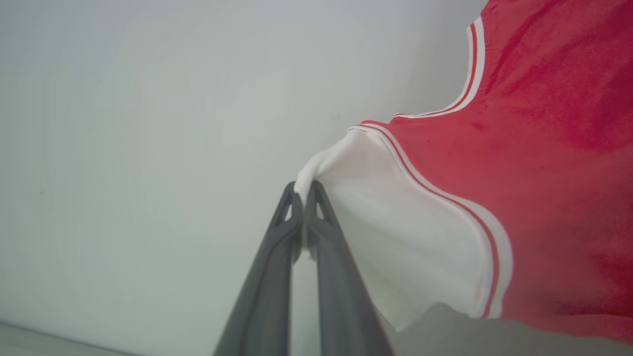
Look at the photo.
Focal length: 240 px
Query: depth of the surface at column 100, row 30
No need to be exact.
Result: It's roughly 12 inches from the lens.
